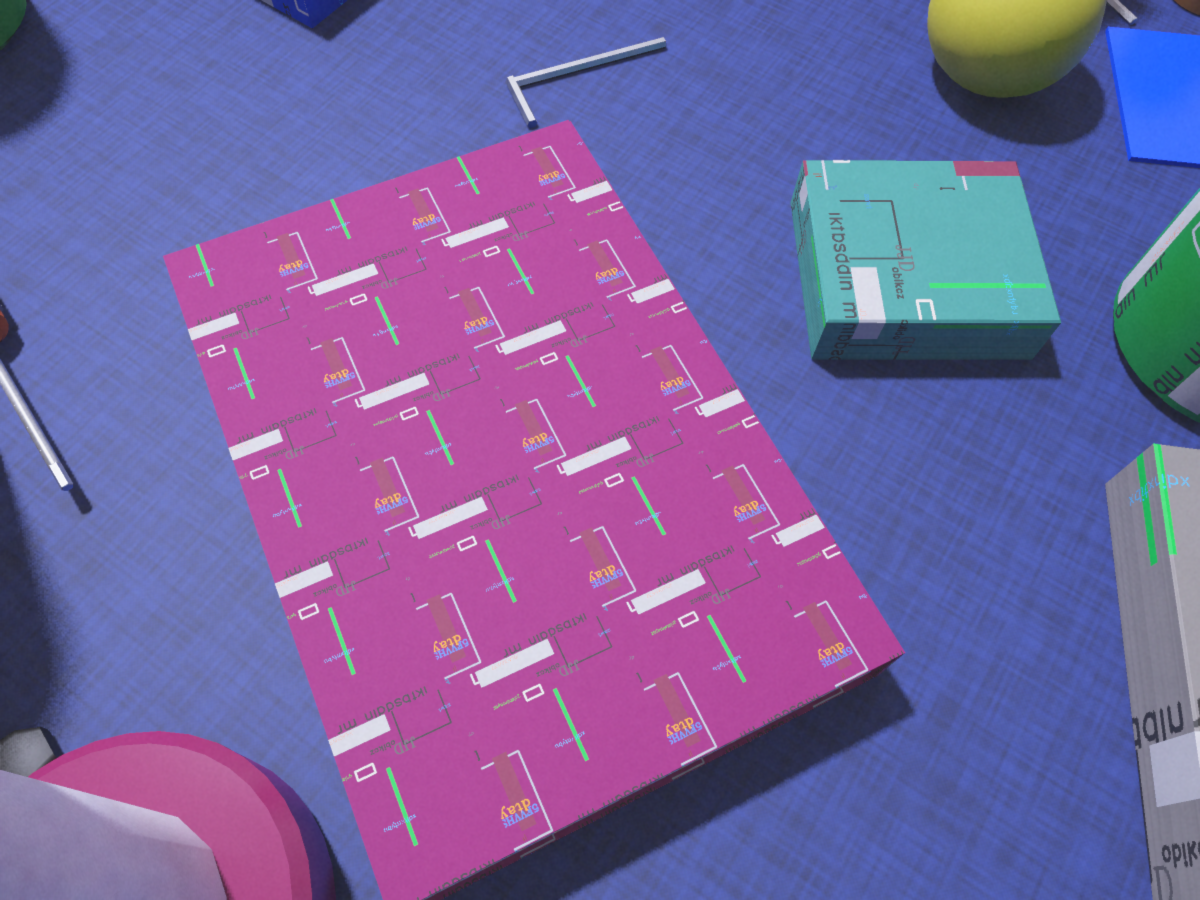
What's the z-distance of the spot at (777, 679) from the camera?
27.2 cm.
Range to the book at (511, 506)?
29.5 cm.
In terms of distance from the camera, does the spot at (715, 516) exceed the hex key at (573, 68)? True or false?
False.
